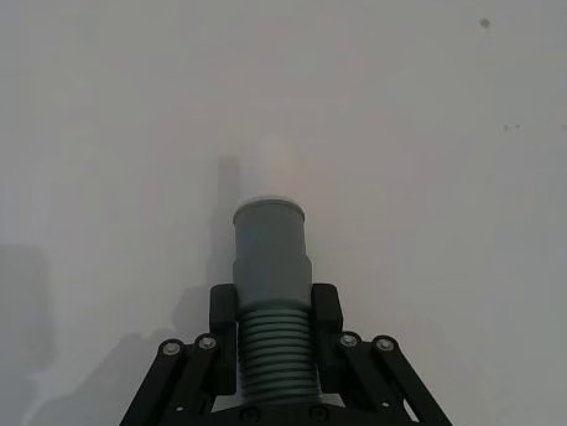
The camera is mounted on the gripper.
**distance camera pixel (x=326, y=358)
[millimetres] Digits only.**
146

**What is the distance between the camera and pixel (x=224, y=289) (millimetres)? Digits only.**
163

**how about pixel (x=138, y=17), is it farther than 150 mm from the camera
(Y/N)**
Y

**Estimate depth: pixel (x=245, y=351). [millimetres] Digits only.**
154

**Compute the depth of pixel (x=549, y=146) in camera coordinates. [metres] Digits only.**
0.239

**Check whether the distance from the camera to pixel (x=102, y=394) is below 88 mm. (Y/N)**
N

